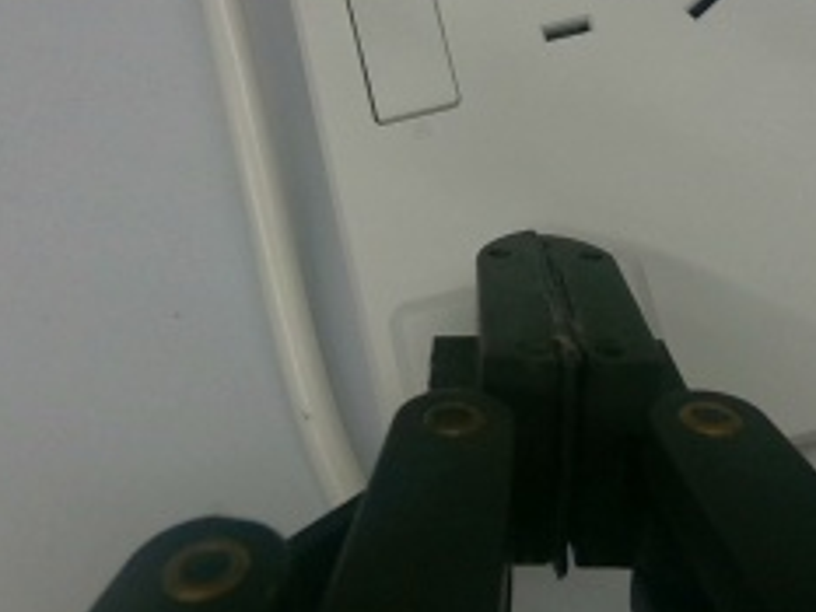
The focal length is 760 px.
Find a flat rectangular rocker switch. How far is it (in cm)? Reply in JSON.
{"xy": [397, 33], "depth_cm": 12.2}
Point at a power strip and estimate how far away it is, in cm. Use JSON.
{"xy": [607, 99], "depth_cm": 11.8}
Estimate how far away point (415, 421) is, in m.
0.071
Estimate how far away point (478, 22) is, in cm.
12.1
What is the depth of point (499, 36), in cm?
12.1
